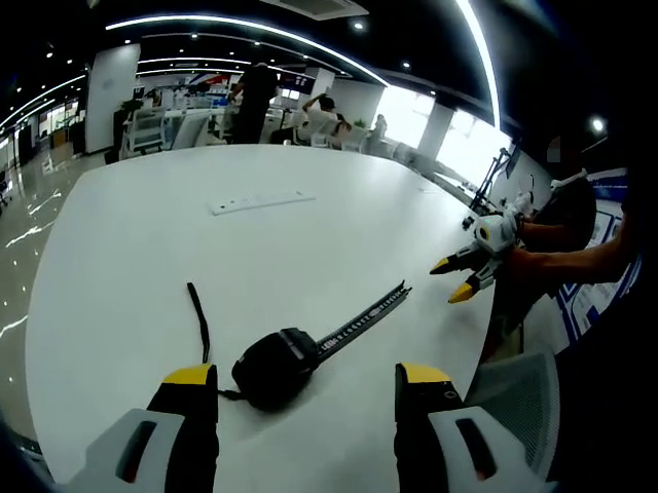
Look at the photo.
Prompt: Is it the case that the spot at pixel (491,279) lies farther from the camera than the spot at pixel (356,82)?
a. No
b. Yes
Response: a

Prompt: Straight-line distance, the spot at pixel (304,98) to the spot at pixel (356,82)?
a. 63.7 in
b. 106.9 in
Response: b

Prompt: quick check: the spot at pixel (253,236) or the spot at pixel (460,210) closer to cam?
a. the spot at pixel (460,210)
b. the spot at pixel (253,236)
Response: b

Prompt: Calculate the distance from the spot at pixel (491,279) to the spot at pixel (253,236).
a. 39.9 in
b. 18.3 in
Response: b

Prompt: What is the distance between the camera and the spot at pixel (261,295)?
a. 12.2 in
b. 7.5 in
Response: a

Prompt: How far is the spot at pixel (476,166) located from the spot at pixel (460,210)?
a. 57.8 in
b. 96.7 in
c. 161.9 in
d. 34.5 in
Response: c

Prompt: How far back from the lens is the spot at pixel (476,166)?
a. 143.6 in
b. 81.0 in
Response: a

